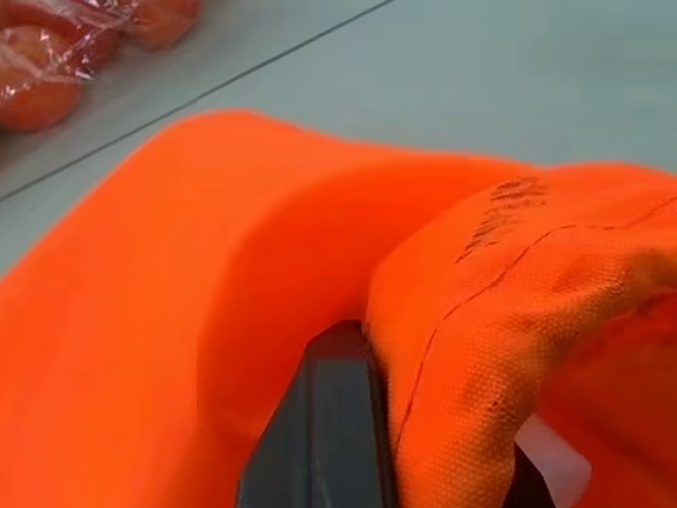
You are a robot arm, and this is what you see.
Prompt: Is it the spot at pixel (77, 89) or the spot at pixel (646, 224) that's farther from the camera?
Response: spot at pixel (77, 89)

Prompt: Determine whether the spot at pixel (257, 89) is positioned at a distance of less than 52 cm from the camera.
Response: Yep

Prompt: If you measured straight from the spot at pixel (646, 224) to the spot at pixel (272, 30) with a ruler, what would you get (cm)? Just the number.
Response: 24.0

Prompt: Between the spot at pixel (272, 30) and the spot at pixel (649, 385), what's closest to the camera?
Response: spot at pixel (649, 385)

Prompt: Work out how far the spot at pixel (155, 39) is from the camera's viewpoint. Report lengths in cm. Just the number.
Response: 27.4

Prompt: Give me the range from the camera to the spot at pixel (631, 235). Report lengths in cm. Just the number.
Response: 6.9

